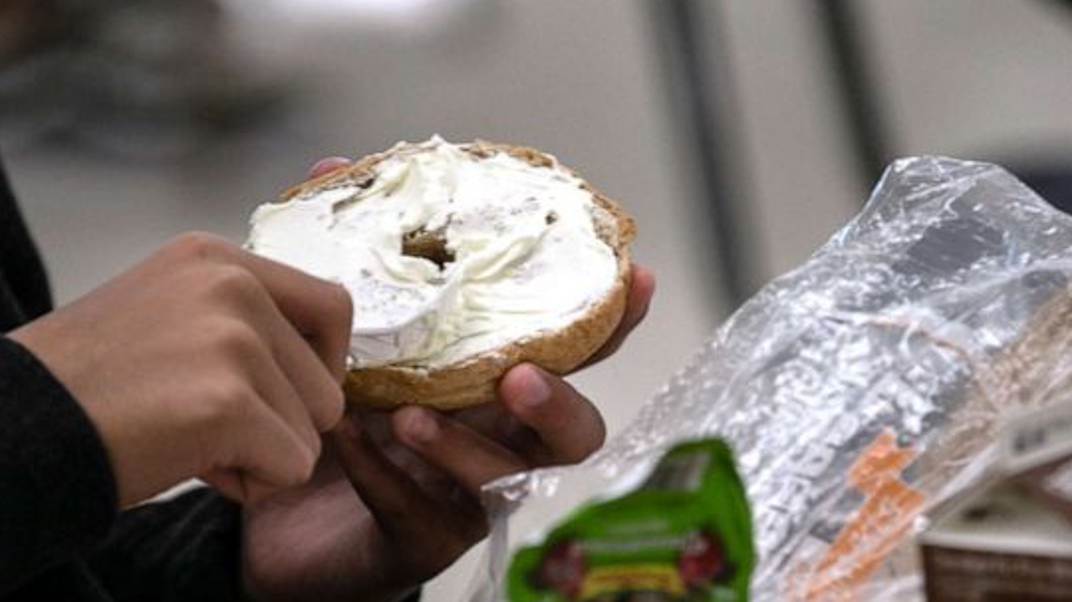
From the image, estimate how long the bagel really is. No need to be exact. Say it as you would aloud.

one hundred eleven millimetres

